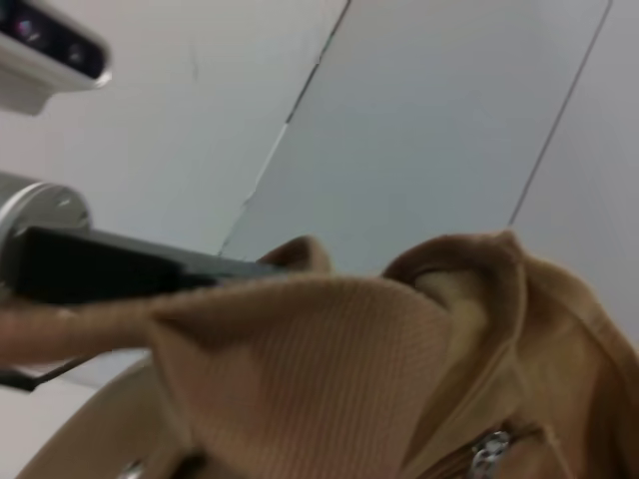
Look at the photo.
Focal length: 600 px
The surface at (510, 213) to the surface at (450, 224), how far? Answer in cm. around 6.5 centimetres
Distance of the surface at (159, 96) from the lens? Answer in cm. around 75.6 centimetres
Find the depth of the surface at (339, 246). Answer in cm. around 73.1 centimetres
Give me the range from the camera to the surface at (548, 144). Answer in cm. around 62.3 centimetres
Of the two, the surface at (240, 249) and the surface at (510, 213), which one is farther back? the surface at (240, 249)
